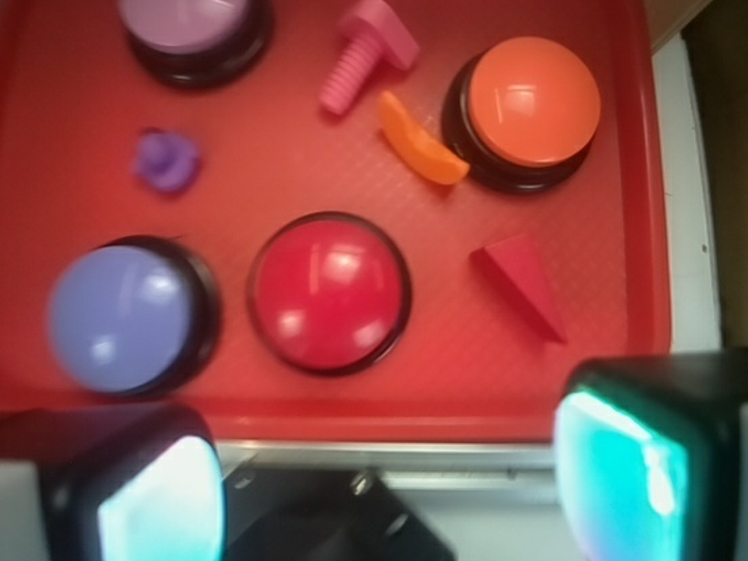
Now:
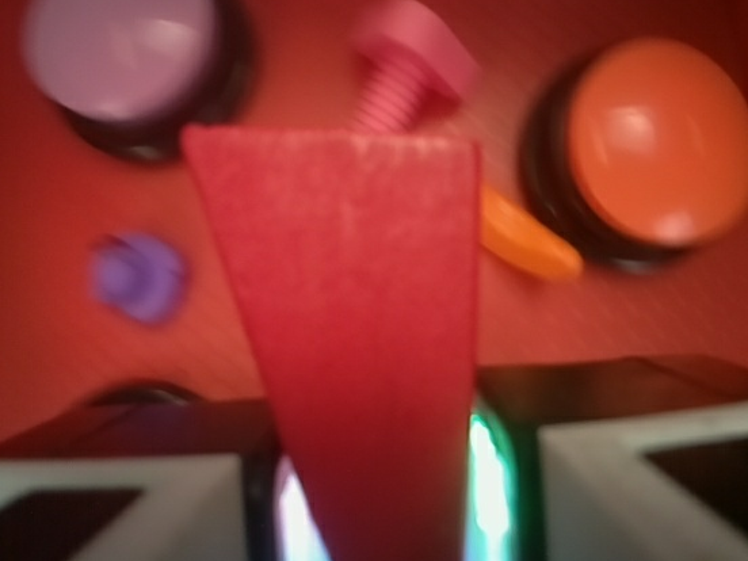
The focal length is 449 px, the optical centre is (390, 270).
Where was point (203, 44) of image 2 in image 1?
[239, 11]
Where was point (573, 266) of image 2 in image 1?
[463, 170]
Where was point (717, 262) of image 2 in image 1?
[584, 201]
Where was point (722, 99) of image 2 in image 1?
[575, 75]
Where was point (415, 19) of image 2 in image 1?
[377, 8]
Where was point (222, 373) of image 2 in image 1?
[215, 239]
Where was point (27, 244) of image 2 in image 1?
[88, 137]
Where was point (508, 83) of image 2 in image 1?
[442, 64]
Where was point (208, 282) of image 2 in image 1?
[215, 174]
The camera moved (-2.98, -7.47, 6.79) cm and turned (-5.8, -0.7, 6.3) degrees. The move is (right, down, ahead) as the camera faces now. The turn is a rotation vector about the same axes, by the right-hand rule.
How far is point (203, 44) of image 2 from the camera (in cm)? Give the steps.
Same point in image 1: (239, 11)
Lens distortion: too large to triangulate
Depth ≈ 15.6 cm
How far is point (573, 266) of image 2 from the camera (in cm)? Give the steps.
Same point in image 1: (463, 170)
Lens distortion: small
Corrected for the turn = (463, 170) rotated by (5.8, 0.7, -6.3) degrees = (457, 113)
Disparity in y = 113 − 266 = -153 px
Pixels from centre = 113 − 270 = -157 px
Depth = (focal length × move down − pixels from centre × move ahead) / disparity = (449 × (-7.47) − (-157) × 6.79) / (-153) = (-3354.03 − (-1066.03)) / (-153) = -2288 / (-153) = 15.0 cm
